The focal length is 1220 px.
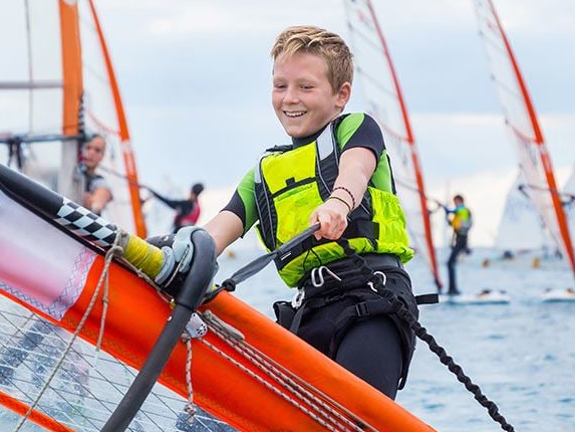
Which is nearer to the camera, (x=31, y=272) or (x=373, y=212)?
(x=31, y=272)

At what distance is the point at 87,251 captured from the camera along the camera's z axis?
2.20m

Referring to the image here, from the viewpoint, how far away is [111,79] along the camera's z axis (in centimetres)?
1155

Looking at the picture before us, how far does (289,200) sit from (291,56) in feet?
1.08

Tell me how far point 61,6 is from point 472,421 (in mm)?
5149

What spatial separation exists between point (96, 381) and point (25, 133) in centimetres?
773

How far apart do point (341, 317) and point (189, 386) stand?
544 mm

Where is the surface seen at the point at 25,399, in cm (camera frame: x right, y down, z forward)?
(-53, 37, 250)

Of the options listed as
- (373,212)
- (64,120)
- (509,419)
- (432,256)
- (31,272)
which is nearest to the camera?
(31,272)

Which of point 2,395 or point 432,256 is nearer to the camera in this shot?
point 2,395

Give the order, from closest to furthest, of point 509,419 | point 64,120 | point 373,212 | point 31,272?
point 31,272 → point 373,212 → point 509,419 → point 64,120

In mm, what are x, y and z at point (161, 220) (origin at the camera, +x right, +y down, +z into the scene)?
(-4756, 169, 46164)

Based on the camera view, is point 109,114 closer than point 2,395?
No

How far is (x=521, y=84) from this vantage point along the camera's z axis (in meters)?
20.6

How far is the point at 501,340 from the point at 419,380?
358 cm

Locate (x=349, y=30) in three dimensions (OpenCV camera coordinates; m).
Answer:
(1.12, -3.32, 21.87)

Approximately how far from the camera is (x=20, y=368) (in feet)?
7.95

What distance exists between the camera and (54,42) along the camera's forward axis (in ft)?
32.7

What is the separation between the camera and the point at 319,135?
9.26 ft

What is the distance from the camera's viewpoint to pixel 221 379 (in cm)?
235

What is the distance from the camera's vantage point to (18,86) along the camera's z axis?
9899 millimetres

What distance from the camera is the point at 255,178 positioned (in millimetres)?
2895

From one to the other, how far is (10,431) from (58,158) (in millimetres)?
7583
